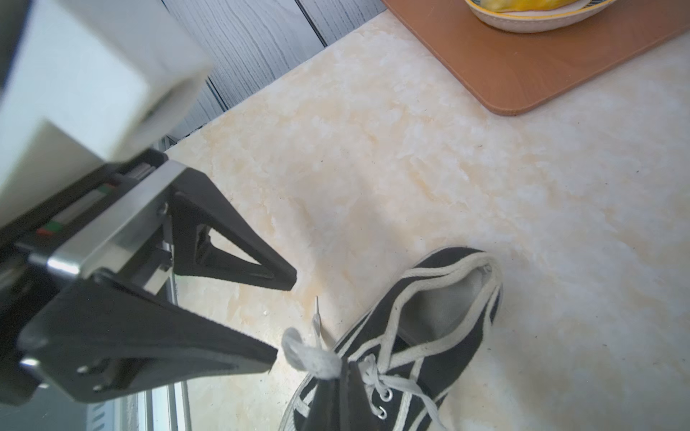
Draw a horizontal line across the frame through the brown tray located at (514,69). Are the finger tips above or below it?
below
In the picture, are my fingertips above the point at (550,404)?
yes
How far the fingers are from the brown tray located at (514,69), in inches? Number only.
14.5
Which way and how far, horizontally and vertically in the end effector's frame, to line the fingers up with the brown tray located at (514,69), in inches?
right by 8.2; up by 4.7
